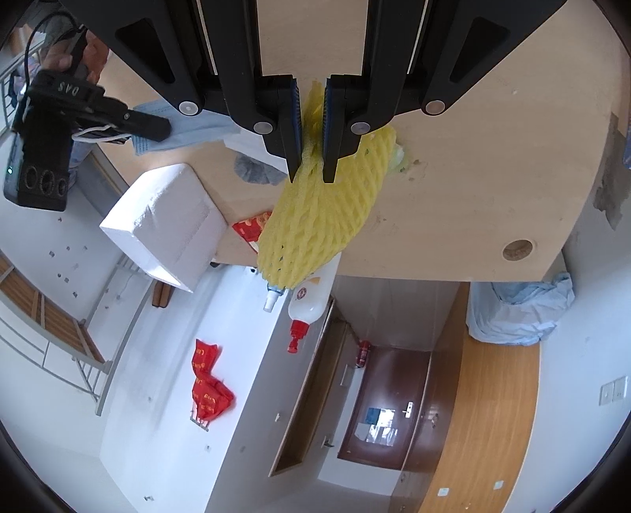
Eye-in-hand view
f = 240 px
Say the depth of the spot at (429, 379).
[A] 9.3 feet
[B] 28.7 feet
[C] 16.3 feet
A
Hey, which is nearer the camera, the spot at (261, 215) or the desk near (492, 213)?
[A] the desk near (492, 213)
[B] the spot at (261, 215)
A
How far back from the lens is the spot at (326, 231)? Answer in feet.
0.4 feet
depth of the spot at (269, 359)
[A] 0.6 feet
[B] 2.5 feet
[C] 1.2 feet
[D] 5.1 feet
D
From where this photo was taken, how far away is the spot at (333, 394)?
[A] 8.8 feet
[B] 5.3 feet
A
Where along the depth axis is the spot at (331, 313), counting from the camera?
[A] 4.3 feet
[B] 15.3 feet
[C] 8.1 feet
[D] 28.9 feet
C
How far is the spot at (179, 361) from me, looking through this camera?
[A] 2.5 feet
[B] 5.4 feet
B
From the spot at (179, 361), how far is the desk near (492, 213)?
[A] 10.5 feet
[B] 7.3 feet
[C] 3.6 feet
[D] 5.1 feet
B
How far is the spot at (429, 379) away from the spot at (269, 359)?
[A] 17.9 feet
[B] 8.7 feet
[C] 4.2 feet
B
